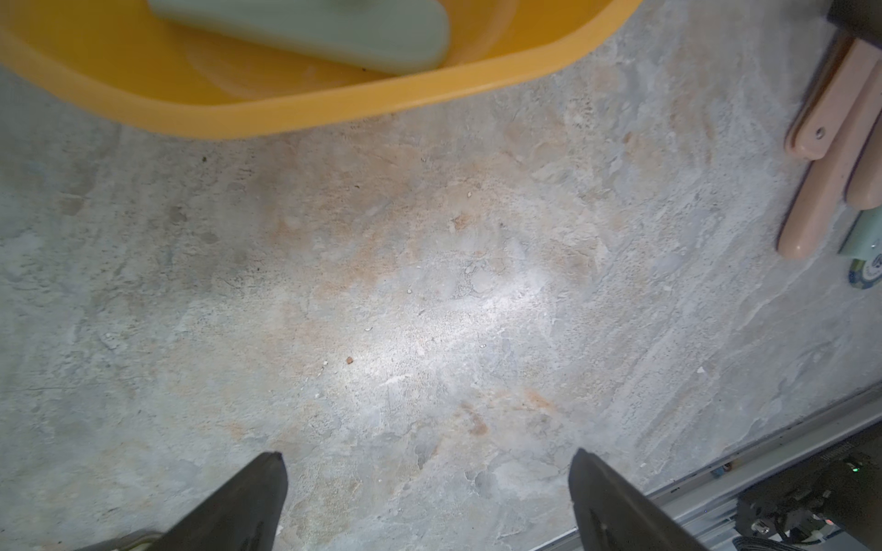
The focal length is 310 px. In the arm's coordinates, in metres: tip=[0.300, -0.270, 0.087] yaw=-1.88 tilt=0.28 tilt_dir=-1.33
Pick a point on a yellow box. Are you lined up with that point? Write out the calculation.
Yellow box: at (287, 109)
Going straight down, the gripper lands at: (397, 344)
Offset right in the image ≈ -0.029 m
Offset up in the image ≈ 0.090 m
Image right, in the arm's axes = (cos(yaw), sin(yaw)) = (cos(-1.88), sin(-1.88)) = (-0.304, -0.953)
Image up, in the arm's axes = (-sin(yaw), cos(yaw)) = (0.953, -0.304)
Move = offset right × image right + offset up × image up = -0.029 × (-0.304, -0.953) + 0.090 × (0.953, -0.304) = (0.095, 0.000) m
New position = tip + move = (0.300, -0.270) + (0.095, 0.000) = (0.395, -0.270) m
Distance to move = √(0.095² + 0.000²) = 0.095 m
Lined up (within 0.02 m)? 0.095 ≥ 0.02, so no
